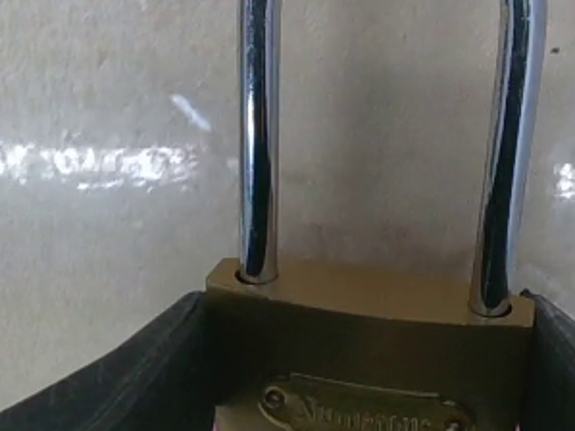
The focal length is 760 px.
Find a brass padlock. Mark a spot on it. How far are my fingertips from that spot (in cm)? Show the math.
Where the fingertips would meet: pixel (369, 312), depth ≈ 14.9 cm
Brass padlock: pixel (372, 391), depth ≈ 12.6 cm
Ahead = object depth - fingertip depth = 12.6 - 14.9 = -2.3 cm
Right of the fingertips ≈ 0.1 cm
Down from the fingertips ≈ 1.0 cm
Distance = √(ahead² + right² + down²) = √((-2.3)² + 0.1² + 1.0²) = 2.5 cm
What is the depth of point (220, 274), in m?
0.13
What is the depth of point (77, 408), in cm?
8.9
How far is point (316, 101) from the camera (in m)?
0.15
